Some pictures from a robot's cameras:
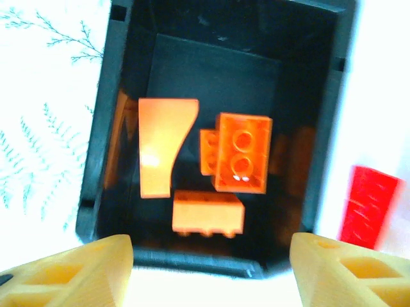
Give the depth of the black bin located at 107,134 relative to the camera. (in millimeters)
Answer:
118 millimeters.
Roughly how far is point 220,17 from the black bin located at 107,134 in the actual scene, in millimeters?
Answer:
Approximately 94 millimeters.
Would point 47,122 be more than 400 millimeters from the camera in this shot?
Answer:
No.
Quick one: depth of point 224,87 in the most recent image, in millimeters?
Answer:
Somewhere near 197 millimeters.
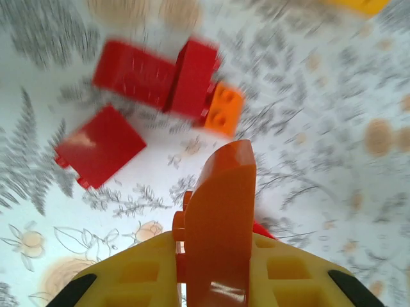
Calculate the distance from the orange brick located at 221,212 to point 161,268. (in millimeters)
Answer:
They're about 22 millimeters apart.
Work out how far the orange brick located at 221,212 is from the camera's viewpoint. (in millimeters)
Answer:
I'd estimate 68 millimeters.
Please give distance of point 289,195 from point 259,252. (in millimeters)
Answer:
Somewhere around 155 millimeters.
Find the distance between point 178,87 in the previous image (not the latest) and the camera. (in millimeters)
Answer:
Roughly 193 millimeters from the viewpoint.
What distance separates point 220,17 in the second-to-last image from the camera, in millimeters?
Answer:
The depth is 146 millimeters.
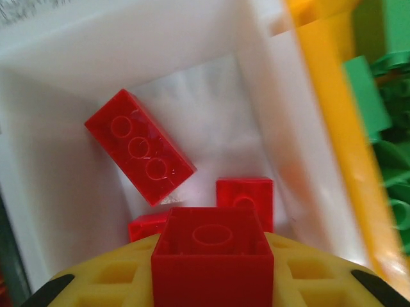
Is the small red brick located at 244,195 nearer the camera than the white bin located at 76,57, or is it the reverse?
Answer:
The white bin.
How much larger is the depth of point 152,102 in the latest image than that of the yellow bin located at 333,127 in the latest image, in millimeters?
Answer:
I'd say 85 millimeters.
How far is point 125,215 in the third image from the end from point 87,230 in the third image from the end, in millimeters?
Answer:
approx 68 millimeters
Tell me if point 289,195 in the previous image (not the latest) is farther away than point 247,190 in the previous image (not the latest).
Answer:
Yes.
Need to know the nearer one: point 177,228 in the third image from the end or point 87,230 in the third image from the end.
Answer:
That's point 87,230 in the third image from the end.
